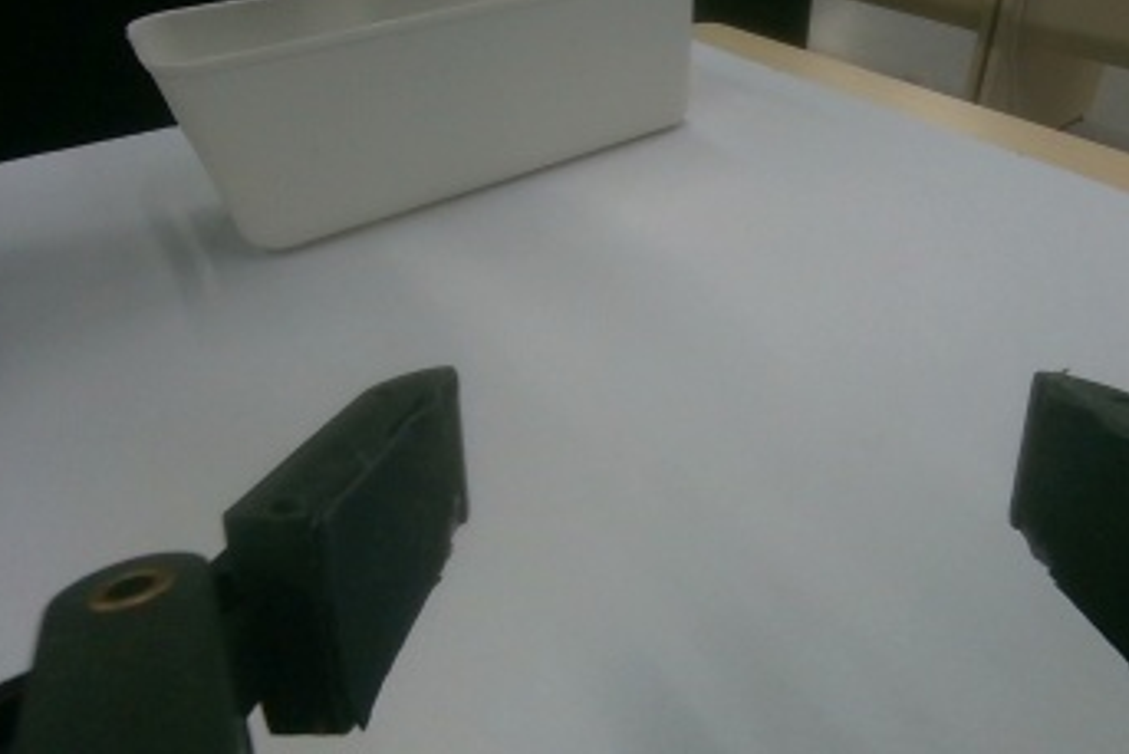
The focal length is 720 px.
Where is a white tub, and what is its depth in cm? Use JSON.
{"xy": [370, 93], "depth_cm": 33.3}
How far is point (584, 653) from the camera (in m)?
0.193
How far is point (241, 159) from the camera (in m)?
0.320
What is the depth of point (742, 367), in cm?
27.9
